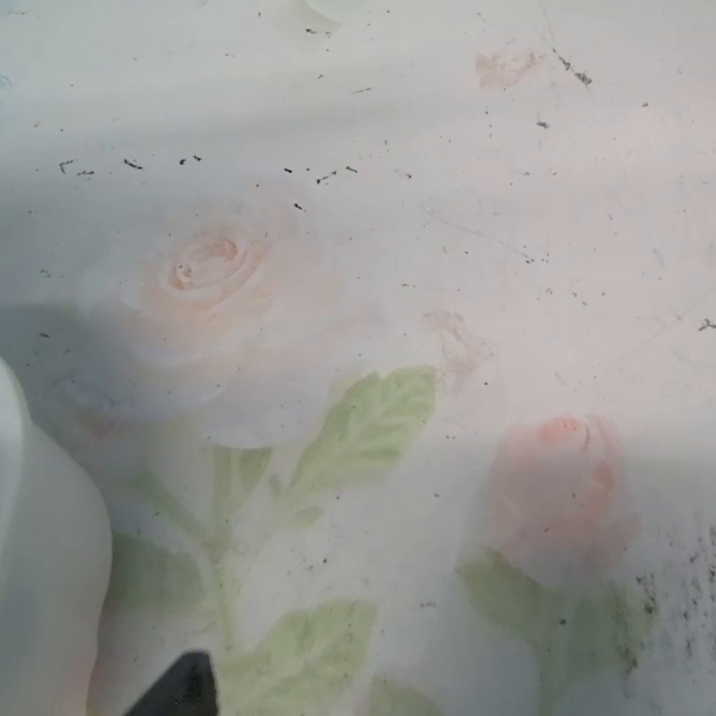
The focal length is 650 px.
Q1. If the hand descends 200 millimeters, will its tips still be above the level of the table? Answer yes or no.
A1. No.

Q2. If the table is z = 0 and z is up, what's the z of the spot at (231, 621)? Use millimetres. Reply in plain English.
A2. It's 0 millimeters up.

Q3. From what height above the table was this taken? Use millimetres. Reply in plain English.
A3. The camera is at 194 millimeters.

